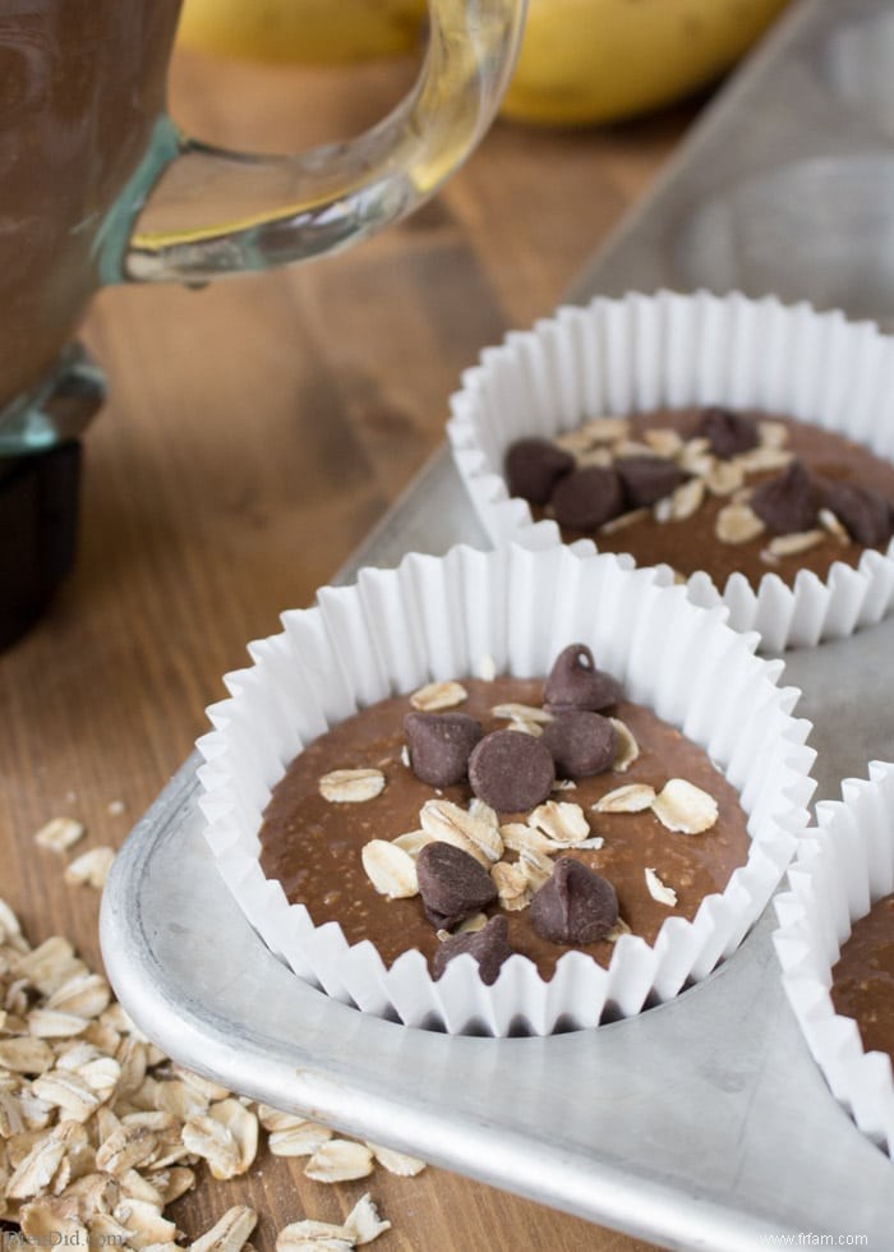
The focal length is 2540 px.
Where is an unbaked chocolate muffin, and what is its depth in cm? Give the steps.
Location: (502, 820)
Opposite edges: (261, 832), (743, 813)
Apparent span = √((743 − 261)² + (832 − 813)²) = 482 px
Physical span ≈ 5.7 cm
Distance = focal length × physical span / apparent span = 2540 × 5.7 / 482 = 30.0 cm
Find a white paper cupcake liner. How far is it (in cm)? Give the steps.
Location: (520, 640)
Opposite edges: (203, 768), (811, 758)
Apparent span = √((811 − 203)² + (768 − 758)²) = 608 px
Physical span ≈ 7.3 cm
Distance = focal length × physical span / apparent span = 2540 × 7.3 / 608 = 30.5 cm
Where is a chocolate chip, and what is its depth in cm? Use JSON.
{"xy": [574, 905], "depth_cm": 27.9}
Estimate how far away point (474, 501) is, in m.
0.34
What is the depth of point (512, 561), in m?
0.32
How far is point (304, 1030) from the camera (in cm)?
27.4
